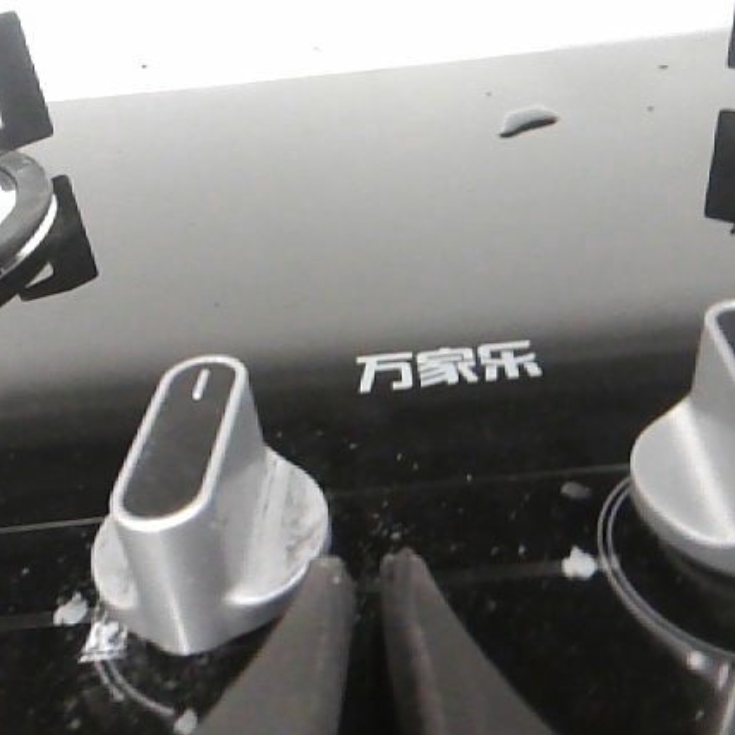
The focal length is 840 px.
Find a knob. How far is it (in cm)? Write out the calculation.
Location: (215, 528)
Endpoints: (162, 648), (258, 428)
Span in pixels = √((258 - 162)² + (648 - 428)²) = 240 px
Physical span ≈ 4.2 cm
Distance = focal length × physical span / span in pixels = 840 × 4.2 / 240 = 14.7 cm
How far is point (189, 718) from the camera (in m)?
0.15
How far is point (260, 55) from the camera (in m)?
0.53
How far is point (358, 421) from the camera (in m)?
0.21
